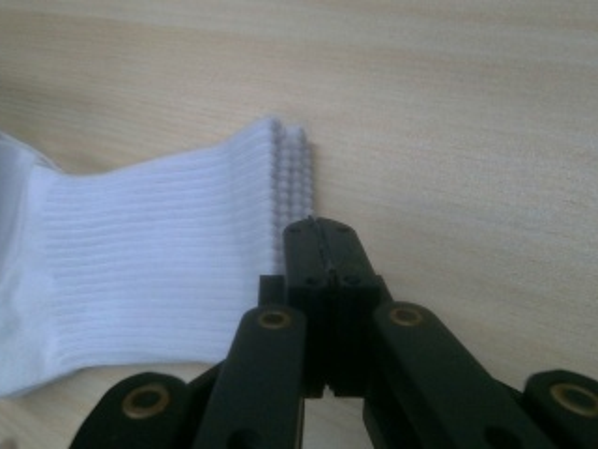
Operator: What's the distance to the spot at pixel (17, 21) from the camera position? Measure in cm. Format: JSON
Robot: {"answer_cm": 19.1}
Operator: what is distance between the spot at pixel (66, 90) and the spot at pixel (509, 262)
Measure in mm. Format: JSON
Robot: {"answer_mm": 188}
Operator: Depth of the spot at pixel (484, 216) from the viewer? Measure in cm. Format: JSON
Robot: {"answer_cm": 12.1}
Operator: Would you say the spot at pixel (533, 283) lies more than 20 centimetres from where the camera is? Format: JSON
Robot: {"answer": false}
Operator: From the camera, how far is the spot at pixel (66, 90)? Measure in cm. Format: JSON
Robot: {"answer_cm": 17.6}
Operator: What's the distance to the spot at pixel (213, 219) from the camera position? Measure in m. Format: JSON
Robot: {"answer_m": 0.118}
